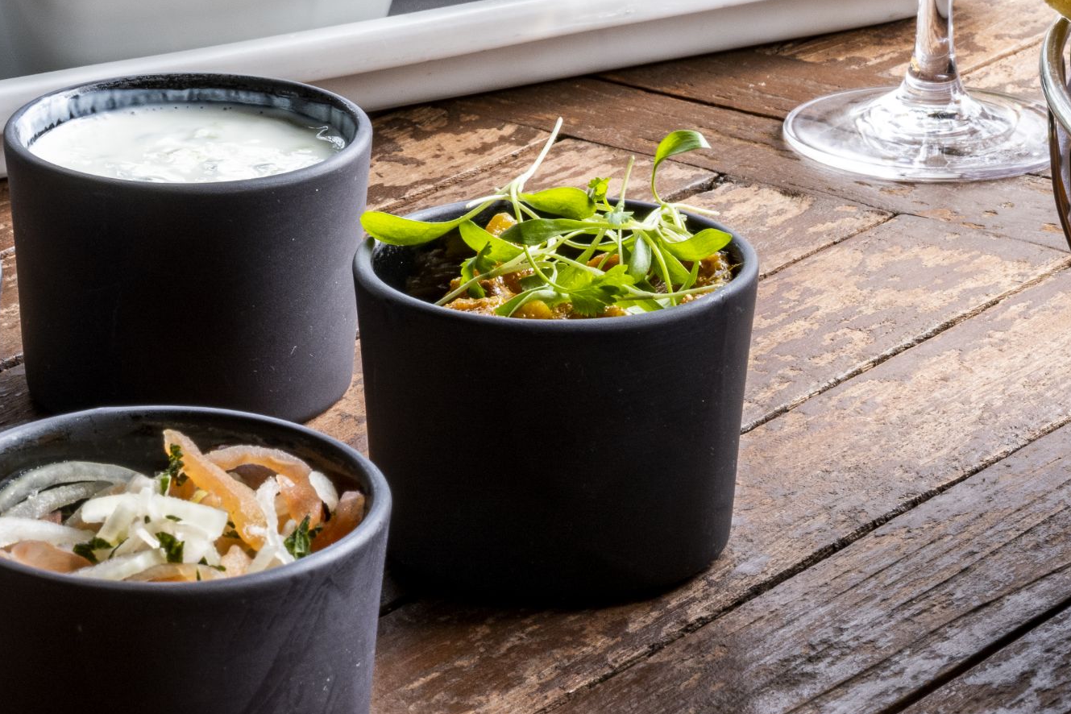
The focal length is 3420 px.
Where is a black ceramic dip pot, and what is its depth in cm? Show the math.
Pixel: (556, 436)
Endpoints: (369, 421), (739, 449)
Apparent size = √((739 - 369)² + (449 - 421)²) = 371 px
True size ≈ 7.2 cm
Distance from the camera = focal length × true size / apparent size = 3420 × 7.2 / 371 = 66.4 cm
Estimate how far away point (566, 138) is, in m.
0.869
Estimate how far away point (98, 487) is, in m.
0.616
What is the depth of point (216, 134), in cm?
73.6
